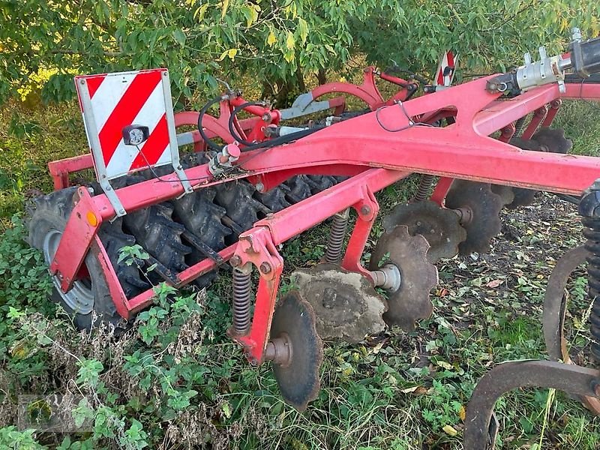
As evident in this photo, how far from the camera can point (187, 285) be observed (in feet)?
8.86

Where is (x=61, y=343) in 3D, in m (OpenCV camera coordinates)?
(-1.07, 0.53, 2.20)

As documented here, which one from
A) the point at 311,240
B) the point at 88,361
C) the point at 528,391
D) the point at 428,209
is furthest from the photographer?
the point at 311,240

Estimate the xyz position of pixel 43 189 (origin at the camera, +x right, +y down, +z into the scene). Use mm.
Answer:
(-2133, -297, 4098)

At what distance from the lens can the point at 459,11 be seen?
399 cm

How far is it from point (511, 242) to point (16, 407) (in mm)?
3325

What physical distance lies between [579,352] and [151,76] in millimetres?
2526

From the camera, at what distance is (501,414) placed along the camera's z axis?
2174 millimetres

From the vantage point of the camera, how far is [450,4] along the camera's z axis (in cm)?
387

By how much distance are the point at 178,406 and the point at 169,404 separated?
0.04 m

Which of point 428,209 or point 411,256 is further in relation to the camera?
point 428,209

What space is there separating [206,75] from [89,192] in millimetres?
995

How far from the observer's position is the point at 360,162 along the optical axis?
2293 mm

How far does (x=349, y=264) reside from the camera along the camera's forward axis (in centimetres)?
232

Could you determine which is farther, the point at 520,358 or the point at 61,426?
the point at 520,358

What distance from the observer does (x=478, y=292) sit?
10.4 feet

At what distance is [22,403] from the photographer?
2.03 m

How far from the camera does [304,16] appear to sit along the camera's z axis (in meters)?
3.01

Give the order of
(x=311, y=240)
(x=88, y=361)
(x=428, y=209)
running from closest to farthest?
(x=88, y=361) < (x=428, y=209) < (x=311, y=240)

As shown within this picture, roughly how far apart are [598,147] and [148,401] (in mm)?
5167

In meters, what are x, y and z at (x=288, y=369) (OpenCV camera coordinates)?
(-0.05, 0.59, 2.02)

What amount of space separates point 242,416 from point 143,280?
3.06 ft
